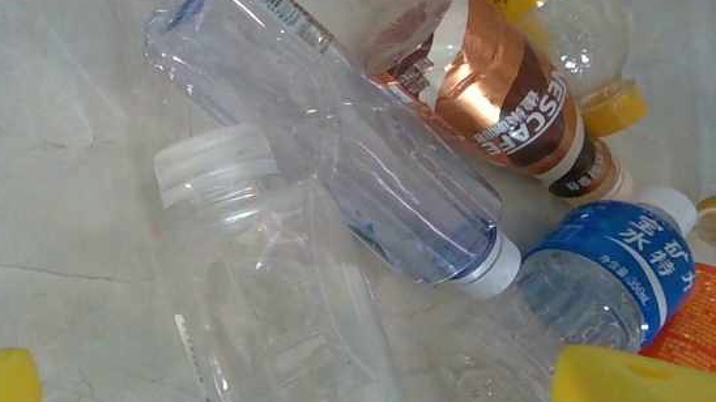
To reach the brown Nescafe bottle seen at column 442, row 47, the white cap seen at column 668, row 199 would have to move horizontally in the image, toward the left.
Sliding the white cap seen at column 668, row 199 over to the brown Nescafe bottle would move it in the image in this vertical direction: up.
